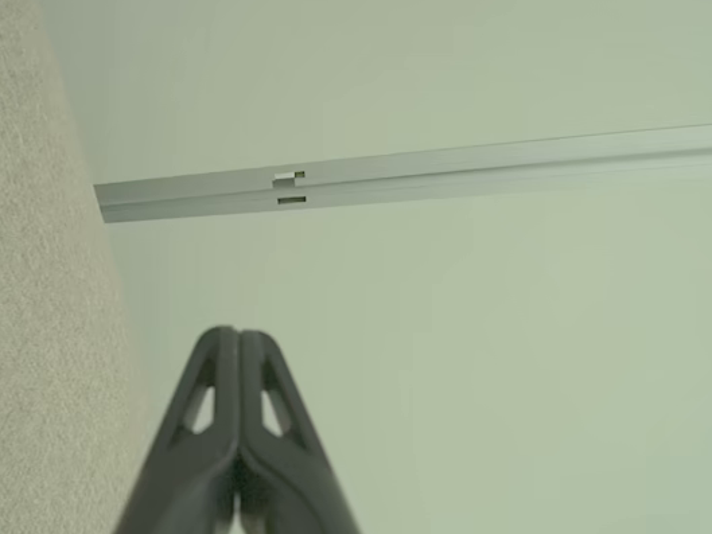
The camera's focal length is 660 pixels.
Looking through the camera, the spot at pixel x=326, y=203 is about 31 in away.
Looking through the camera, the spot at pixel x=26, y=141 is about 10 in away.
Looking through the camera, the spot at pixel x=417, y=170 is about 30 in away.
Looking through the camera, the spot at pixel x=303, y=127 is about 28 in away.
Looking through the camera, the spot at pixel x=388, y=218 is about 32 in away.
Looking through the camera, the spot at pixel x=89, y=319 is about 13 in away.
